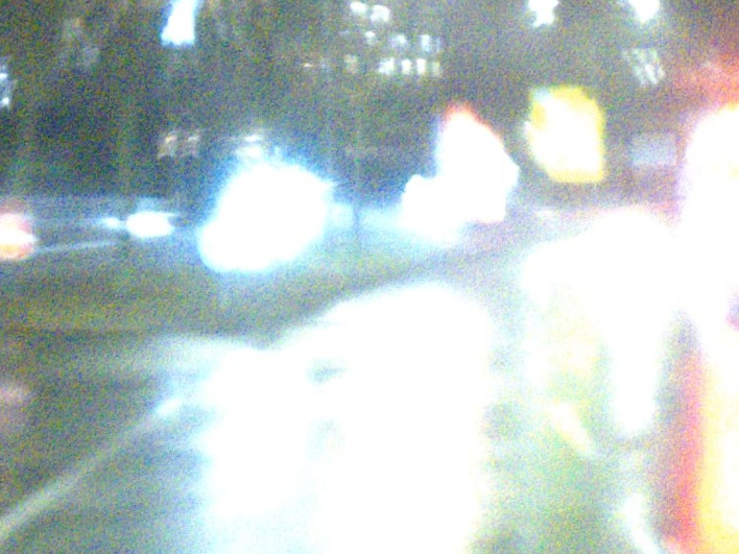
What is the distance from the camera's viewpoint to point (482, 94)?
3015 inches

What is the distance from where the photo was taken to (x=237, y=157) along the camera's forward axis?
2489 centimetres

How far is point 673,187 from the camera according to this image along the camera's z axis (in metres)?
75.7

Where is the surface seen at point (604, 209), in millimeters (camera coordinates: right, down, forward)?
(10716, -2936, 76334)

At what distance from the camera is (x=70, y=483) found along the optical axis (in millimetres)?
9635

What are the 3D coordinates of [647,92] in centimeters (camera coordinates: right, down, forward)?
(1255, -794, 7553)

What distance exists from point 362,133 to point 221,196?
2390cm

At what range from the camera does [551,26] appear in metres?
75.9

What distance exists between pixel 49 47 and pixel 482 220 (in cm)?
5297

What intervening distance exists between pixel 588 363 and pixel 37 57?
178ft

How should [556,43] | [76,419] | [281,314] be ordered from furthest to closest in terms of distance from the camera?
[556,43] → [281,314] → [76,419]

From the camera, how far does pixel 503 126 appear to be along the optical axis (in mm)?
76714

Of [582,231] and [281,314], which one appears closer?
[281,314]

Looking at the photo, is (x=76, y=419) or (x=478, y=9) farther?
(x=478, y=9)

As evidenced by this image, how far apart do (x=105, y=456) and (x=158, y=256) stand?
14.6m

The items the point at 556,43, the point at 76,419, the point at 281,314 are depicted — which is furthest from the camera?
the point at 556,43

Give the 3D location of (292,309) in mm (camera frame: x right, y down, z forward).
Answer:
(-1105, 439, 24510)

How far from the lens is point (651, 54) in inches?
2973

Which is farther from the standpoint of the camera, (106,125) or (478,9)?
(478,9)

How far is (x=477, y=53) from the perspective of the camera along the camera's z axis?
7639 centimetres

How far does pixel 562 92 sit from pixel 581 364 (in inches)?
465

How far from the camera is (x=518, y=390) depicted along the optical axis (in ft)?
252

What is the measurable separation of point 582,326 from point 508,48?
12.5m
